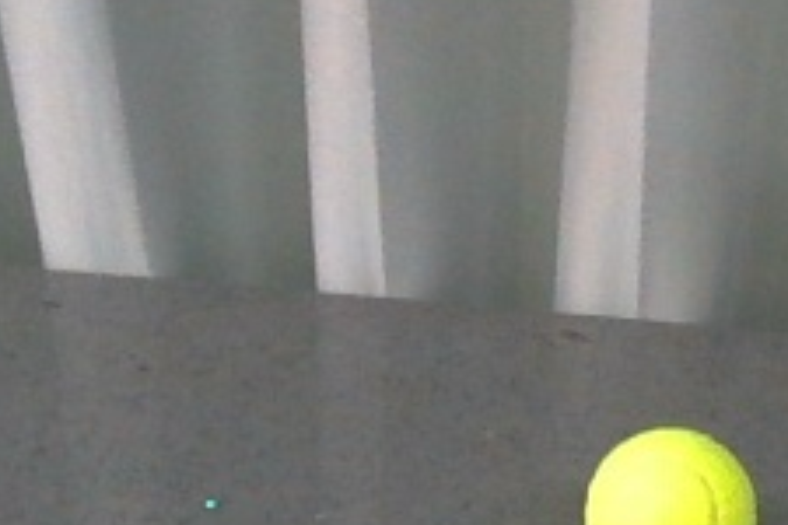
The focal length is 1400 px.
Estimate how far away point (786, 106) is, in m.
0.698
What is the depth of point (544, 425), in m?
0.668
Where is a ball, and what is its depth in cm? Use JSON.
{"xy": [670, 509], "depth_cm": 52.9}
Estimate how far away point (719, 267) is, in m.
0.746
